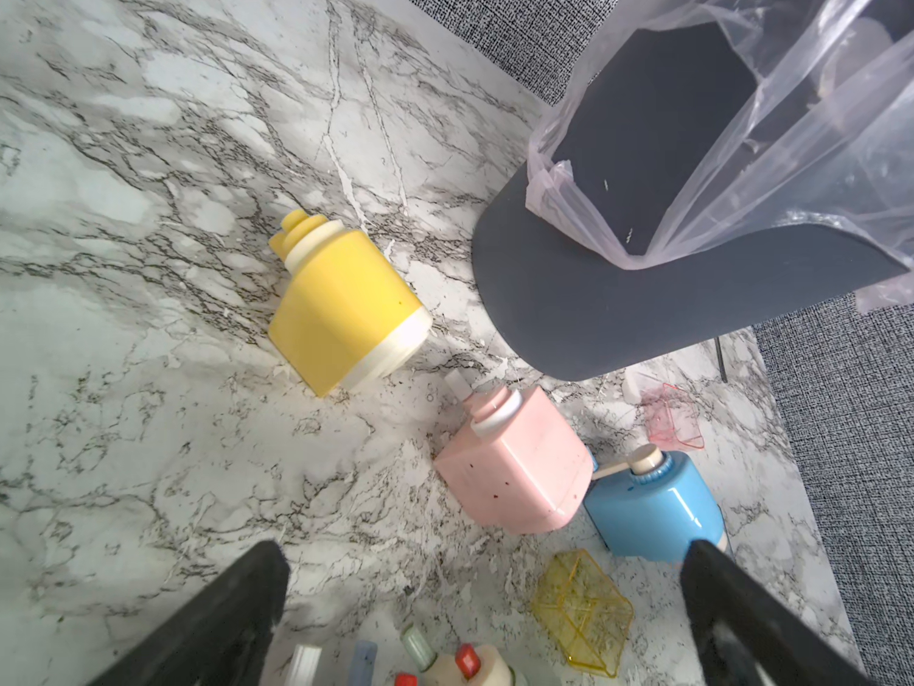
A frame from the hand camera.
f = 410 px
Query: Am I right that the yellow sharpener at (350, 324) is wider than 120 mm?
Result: no
